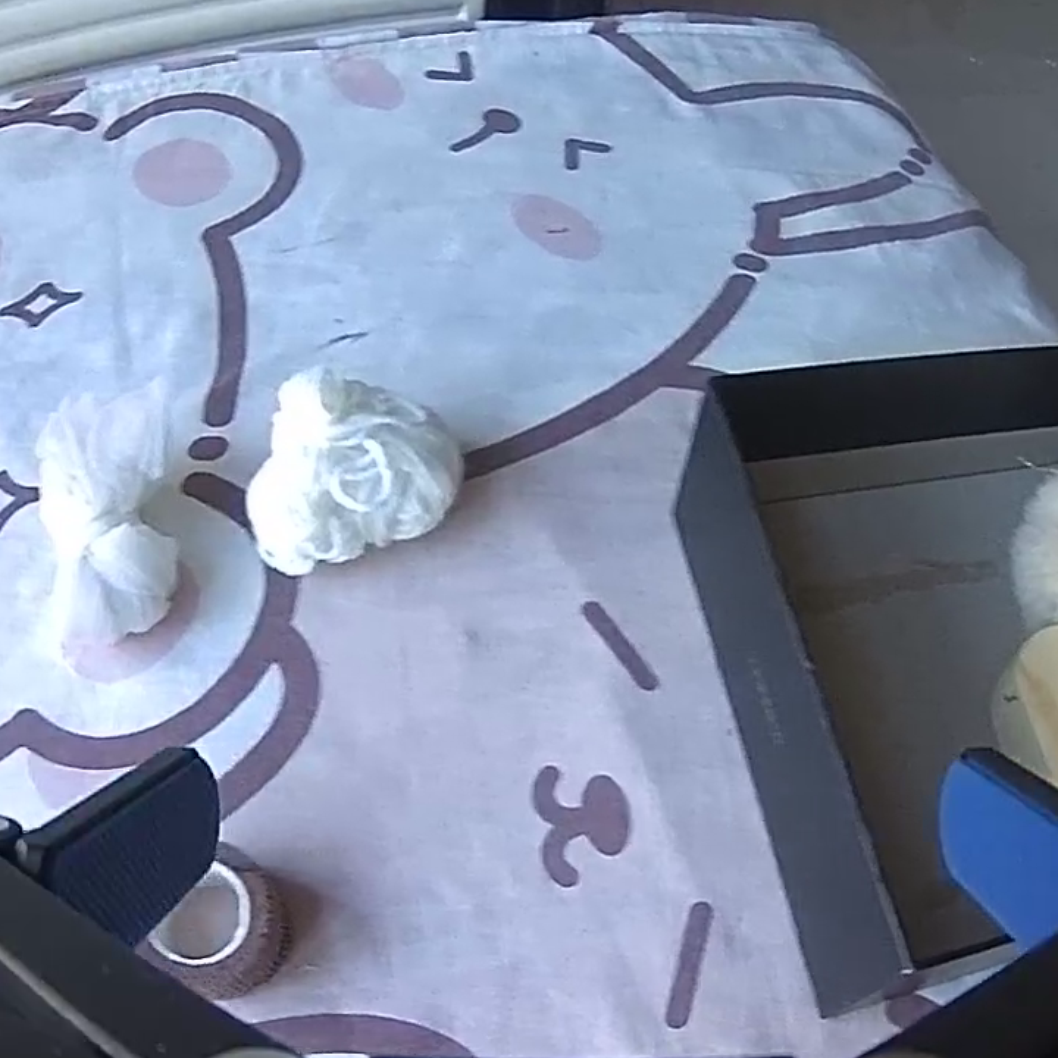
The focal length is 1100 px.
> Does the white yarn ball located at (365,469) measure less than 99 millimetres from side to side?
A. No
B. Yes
B
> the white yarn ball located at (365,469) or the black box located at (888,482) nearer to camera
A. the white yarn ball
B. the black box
A
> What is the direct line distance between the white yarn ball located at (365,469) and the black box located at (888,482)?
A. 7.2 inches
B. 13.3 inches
A
